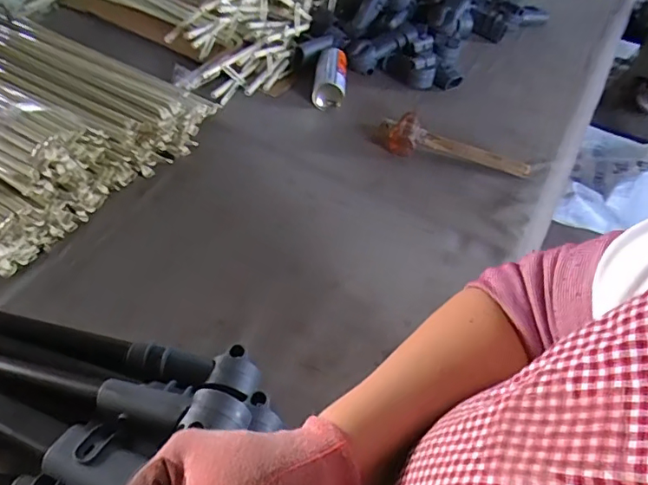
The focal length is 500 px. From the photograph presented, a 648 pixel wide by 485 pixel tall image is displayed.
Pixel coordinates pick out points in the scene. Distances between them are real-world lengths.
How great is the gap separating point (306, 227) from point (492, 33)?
94.0cm

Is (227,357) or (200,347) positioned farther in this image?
(200,347)

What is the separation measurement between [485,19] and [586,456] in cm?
142.0

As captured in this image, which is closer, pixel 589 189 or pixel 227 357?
pixel 227 357

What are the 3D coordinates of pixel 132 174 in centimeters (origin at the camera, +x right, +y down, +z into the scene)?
(-34.6, -12.3, 90.1)

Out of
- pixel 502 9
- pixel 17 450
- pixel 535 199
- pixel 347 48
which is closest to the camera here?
pixel 17 450

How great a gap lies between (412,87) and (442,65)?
0.294 ft

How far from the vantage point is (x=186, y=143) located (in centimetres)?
96.1

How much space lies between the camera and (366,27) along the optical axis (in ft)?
4.023

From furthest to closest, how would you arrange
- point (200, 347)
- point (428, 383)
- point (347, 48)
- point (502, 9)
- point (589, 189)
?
point (589, 189) → point (502, 9) → point (347, 48) → point (200, 347) → point (428, 383)

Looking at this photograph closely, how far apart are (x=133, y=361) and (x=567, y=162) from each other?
94.5 centimetres

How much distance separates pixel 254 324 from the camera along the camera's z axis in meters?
0.706

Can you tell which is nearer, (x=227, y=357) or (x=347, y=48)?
(x=227, y=357)

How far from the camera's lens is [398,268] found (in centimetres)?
81.3

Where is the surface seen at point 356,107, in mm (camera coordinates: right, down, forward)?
(69, -293, 1098)

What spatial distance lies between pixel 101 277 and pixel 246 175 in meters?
0.294

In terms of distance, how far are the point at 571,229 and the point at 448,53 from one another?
1070mm

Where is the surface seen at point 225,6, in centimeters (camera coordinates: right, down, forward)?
(-22.0, -52.5, 111.4)

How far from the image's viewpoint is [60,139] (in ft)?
2.360

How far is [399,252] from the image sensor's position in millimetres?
827

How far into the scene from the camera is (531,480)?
19.4cm

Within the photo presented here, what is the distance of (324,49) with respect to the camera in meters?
1.137

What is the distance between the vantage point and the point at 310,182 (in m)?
0.893
